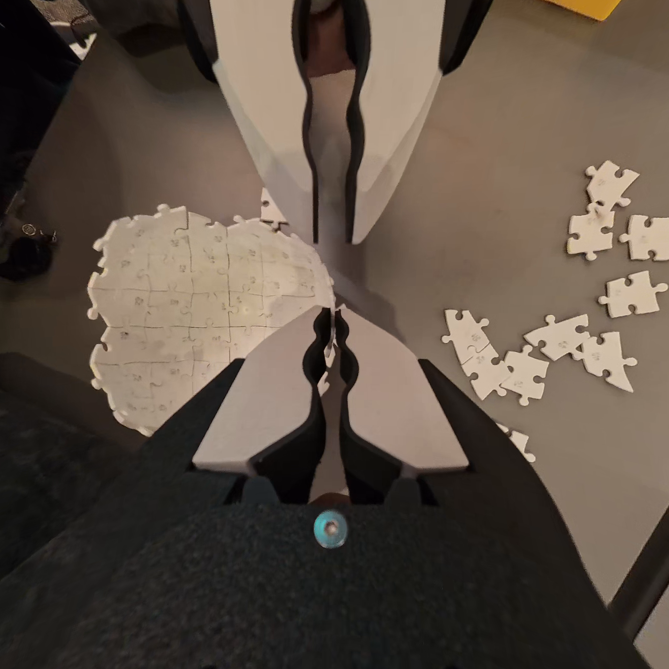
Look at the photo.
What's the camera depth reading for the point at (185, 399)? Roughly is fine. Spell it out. Eighteen centimetres
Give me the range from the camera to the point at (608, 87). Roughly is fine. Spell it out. Twenty centimetres
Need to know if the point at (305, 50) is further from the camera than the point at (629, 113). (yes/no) No
